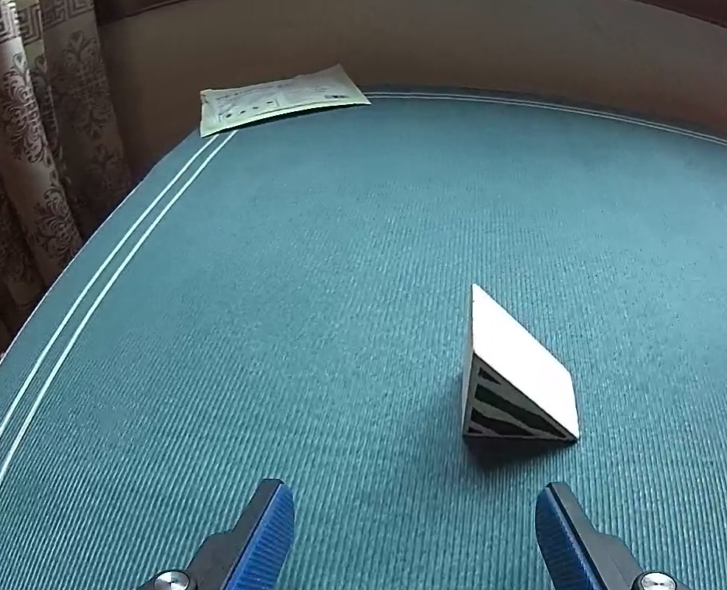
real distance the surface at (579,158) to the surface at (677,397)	21.2 centimetres
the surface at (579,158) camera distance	31.2 centimetres
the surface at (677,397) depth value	15.5 centimetres
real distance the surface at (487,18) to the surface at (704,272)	35.0 centimetres
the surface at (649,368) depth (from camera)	16.7 centimetres
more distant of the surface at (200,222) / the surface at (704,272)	the surface at (200,222)
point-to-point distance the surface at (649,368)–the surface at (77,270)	29.4 centimetres
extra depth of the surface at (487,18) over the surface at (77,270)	18.1 centimetres
